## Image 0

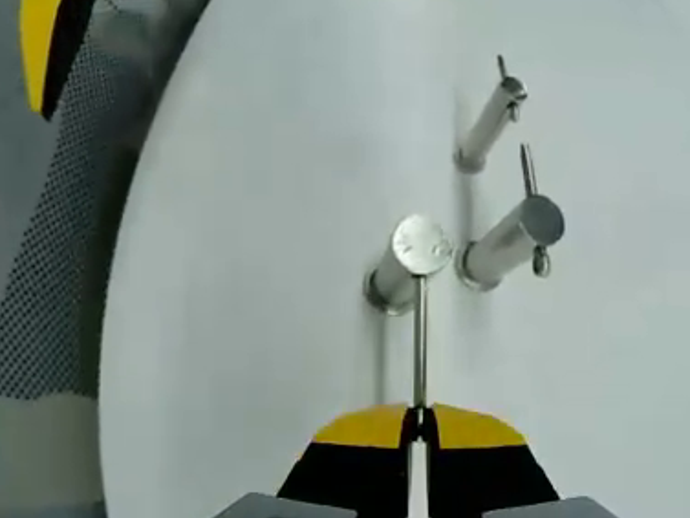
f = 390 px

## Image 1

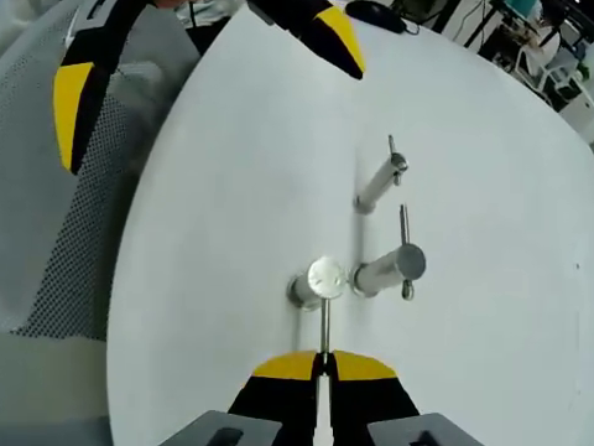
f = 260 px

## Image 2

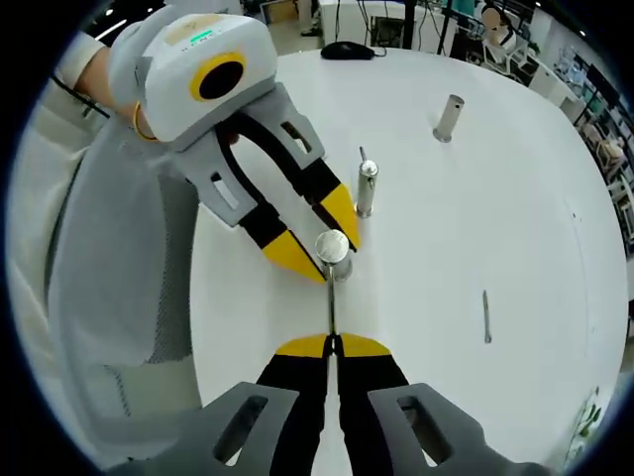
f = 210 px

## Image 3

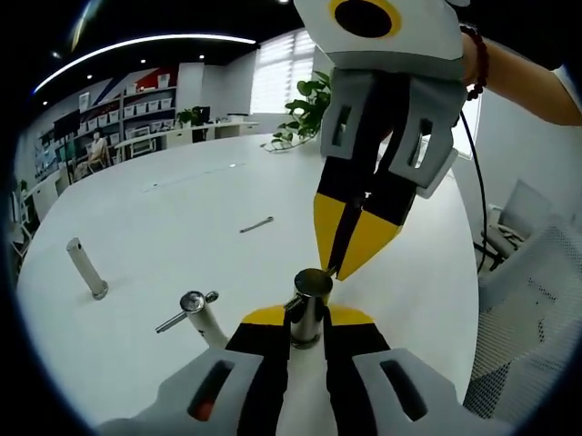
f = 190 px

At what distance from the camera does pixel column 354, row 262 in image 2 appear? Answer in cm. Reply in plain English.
About 17.8 centimeters from the camera.
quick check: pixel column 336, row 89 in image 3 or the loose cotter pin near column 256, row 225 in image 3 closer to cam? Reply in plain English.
Should be pixel column 336, row 89 in image 3.
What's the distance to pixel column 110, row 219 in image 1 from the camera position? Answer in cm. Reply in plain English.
The depth is 18.3 centimeters.
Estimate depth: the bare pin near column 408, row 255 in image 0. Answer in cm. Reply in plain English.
Maybe 11.6 centimeters.
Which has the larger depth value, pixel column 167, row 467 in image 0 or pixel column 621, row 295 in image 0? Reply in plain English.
Pixel column 621, row 295 in image 0.
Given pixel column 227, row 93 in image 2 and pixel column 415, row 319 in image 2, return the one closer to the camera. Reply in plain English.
Pixel column 227, row 93 in image 2 sits closer.
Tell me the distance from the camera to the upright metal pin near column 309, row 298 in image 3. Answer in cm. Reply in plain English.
It's roughly 8.9 centimeters from the lens.
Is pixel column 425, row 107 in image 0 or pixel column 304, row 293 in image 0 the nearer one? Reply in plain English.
Pixel column 304, row 293 in image 0, by the look of it.
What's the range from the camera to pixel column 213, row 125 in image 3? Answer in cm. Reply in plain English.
Maybe 259.2 centimeters.
